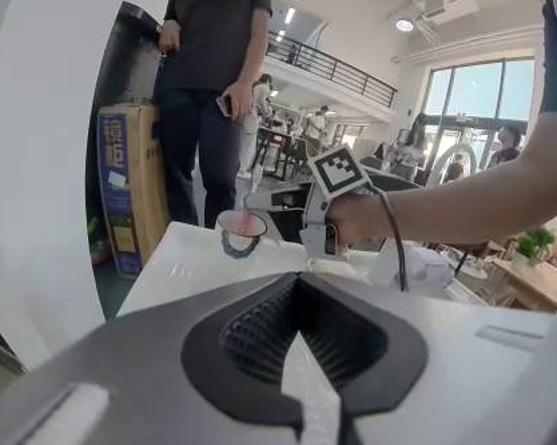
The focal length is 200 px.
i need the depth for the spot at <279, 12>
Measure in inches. 140.3 inches.
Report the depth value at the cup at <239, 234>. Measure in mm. 281 millimetres.
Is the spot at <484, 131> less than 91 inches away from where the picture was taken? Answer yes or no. No.
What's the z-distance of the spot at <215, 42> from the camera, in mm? 558 millimetres.
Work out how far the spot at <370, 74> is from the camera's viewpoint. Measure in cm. 463.0 centimetres.
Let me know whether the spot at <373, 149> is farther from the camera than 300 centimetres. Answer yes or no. Yes.
